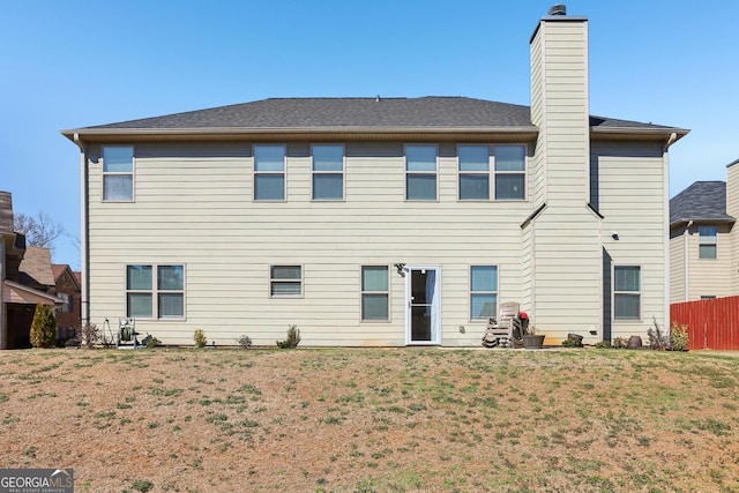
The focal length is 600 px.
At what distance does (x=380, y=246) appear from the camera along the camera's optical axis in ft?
50.0

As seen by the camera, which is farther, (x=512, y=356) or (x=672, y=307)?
(x=672, y=307)

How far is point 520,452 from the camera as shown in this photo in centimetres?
804

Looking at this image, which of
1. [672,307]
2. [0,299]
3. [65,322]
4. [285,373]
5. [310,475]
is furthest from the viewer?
[65,322]

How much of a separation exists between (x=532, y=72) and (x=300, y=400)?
35.2 feet

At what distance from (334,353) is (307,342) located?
2351 millimetres

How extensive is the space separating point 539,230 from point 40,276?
16.9 metres

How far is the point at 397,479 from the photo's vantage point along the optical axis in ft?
24.0

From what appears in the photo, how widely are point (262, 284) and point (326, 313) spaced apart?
5.78ft

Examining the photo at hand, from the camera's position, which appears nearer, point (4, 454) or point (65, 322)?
point (4, 454)

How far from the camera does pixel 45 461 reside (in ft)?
24.9

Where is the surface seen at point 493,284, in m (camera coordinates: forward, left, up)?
(15.18, -3.12, -0.96)

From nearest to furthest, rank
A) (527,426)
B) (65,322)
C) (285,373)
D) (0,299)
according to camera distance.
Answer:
(527,426), (285,373), (0,299), (65,322)

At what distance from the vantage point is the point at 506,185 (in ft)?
50.5

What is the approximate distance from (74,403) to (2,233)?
27.1ft

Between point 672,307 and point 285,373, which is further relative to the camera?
point 672,307

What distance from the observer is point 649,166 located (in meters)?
15.4

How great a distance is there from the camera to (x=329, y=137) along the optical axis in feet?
50.3

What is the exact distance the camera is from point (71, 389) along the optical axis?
9930 millimetres

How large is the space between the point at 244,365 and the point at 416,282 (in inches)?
208

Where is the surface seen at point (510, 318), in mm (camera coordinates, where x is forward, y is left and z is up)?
(14570, -3415, -1728)

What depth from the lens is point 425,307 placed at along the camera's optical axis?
15.2 m

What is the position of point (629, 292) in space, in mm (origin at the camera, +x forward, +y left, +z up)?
(15242, -6576, -1166)
